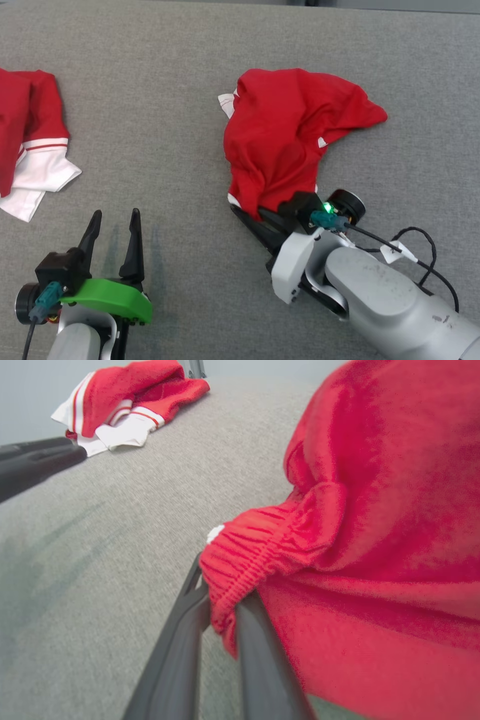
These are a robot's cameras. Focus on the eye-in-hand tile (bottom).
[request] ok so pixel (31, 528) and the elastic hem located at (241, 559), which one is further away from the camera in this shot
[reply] Pixel (31, 528).
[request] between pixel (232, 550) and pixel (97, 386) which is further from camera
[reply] Pixel (97, 386).
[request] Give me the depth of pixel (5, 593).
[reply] 168 mm.
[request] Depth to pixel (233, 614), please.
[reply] 77 mm.
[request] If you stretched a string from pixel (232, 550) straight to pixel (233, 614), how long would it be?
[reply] 21 mm.
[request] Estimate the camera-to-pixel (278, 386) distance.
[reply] 329 mm.
